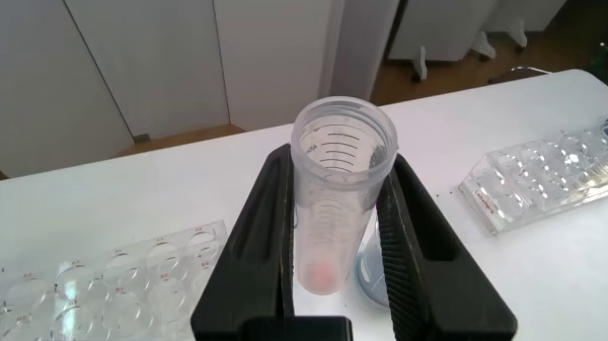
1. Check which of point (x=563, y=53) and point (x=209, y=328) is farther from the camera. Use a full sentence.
Of point (x=563, y=53) and point (x=209, y=328), the more remote from the camera is point (x=563, y=53).
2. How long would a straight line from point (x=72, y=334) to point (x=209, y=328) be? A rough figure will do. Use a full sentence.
The actual distance between point (x=72, y=334) and point (x=209, y=328) is close to 28 centimetres.
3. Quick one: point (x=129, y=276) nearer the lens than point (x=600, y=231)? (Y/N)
Y.
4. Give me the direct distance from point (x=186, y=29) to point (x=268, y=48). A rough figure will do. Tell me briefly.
Straight-line distance, point (x=186, y=29) to point (x=268, y=48): 27 centimetres.
